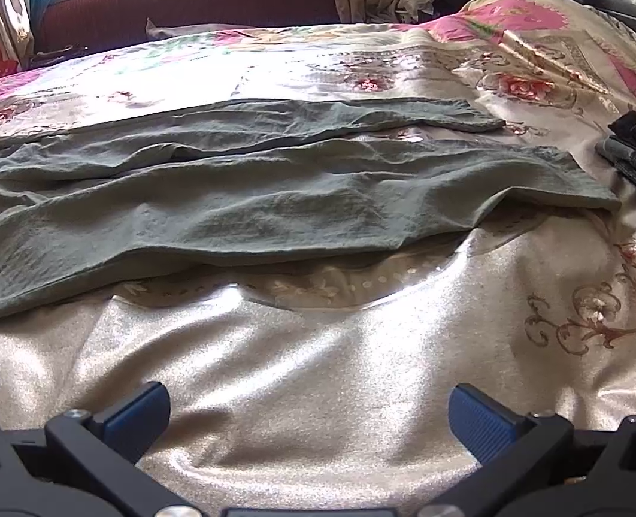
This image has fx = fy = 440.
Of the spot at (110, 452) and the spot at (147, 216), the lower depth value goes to the spot at (110, 452).
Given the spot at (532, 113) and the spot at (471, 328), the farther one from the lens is the spot at (532, 113).
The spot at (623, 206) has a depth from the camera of 35.7 centimeters.
